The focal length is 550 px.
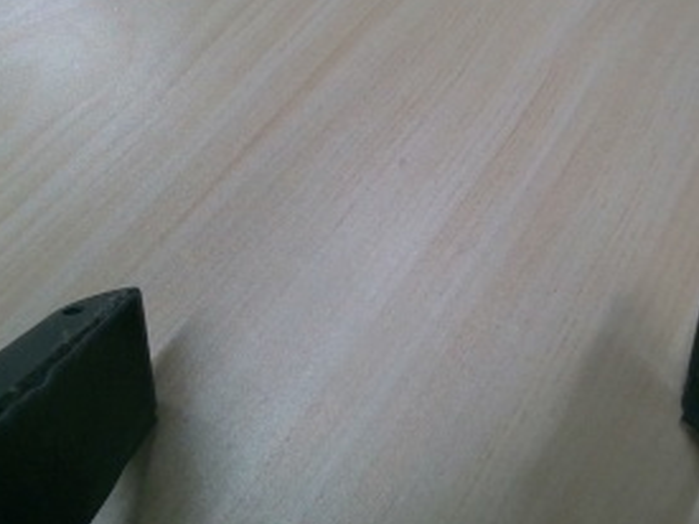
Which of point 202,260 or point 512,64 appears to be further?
point 512,64

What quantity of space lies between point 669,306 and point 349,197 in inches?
2.70

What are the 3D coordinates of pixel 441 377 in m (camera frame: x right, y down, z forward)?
(0.017, 0.022, 0.102)

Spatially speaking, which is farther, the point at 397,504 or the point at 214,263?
the point at 214,263

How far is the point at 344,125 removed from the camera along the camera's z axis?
129 millimetres

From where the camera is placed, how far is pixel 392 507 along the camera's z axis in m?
0.09

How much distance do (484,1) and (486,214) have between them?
0.07 meters

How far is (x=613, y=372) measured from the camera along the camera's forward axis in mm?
101

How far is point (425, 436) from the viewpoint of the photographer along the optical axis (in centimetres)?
9.7

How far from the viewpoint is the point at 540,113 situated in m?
0.13

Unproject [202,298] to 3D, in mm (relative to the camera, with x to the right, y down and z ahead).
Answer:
(-29, 7, 110)

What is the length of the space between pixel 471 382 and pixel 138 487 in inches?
2.42

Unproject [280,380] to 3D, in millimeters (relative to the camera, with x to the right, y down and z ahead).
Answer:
(-13, 22, 102)

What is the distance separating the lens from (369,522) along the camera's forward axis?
0.298ft

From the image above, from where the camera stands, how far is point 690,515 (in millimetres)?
90

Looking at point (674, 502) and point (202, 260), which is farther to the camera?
point (202, 260)

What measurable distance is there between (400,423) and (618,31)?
0.12m

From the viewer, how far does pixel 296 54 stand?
14.0cm

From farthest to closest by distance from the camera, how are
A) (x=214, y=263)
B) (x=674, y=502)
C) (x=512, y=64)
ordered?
(x=512, y=64) > (x=214, y=263) > (x=674, y=502)

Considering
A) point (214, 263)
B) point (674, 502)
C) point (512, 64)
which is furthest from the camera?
point (512, 64)

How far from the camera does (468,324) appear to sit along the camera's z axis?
0.349ft

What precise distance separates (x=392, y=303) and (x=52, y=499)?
0.07 meters

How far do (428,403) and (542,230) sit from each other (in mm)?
45
